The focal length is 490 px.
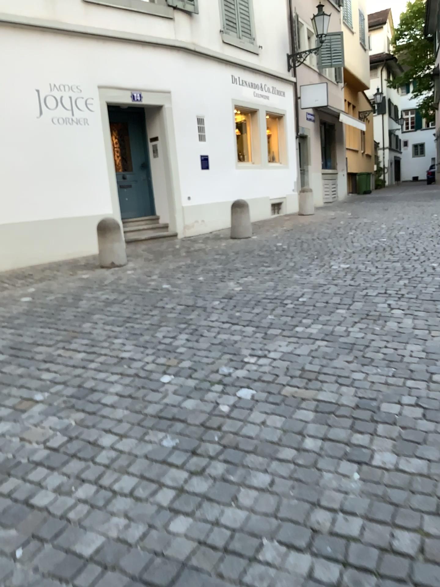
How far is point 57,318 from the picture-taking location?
14.8 ft

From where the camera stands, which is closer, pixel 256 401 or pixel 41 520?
pixel 41 520

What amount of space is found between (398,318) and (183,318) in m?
1.75

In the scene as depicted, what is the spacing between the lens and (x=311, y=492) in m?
1.95

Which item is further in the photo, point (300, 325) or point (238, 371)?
point (300, 325)

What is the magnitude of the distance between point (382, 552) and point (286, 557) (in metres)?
0.32

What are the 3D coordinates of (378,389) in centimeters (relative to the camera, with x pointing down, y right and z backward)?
(57, 89, -274)

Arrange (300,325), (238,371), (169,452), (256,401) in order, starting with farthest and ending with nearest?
(300,325), (238,371), (256,401), (169,452)

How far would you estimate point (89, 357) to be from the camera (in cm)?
355

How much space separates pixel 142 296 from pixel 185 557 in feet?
11.3

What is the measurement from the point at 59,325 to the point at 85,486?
2411mm

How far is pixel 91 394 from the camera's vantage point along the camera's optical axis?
295cm

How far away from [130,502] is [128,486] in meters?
0.11

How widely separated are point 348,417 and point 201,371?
1.03 m

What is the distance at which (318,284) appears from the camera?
4953 millimetres

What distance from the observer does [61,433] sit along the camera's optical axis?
253 cm

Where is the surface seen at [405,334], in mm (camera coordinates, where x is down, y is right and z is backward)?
(342, 1338, -3525)

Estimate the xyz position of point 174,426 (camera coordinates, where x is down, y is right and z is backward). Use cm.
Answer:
(72, -23, -253)

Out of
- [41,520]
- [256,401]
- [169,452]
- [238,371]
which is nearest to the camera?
[41,520]

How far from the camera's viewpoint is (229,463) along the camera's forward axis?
2189mm

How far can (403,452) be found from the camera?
85.4 inches

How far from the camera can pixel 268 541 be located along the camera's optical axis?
172cm
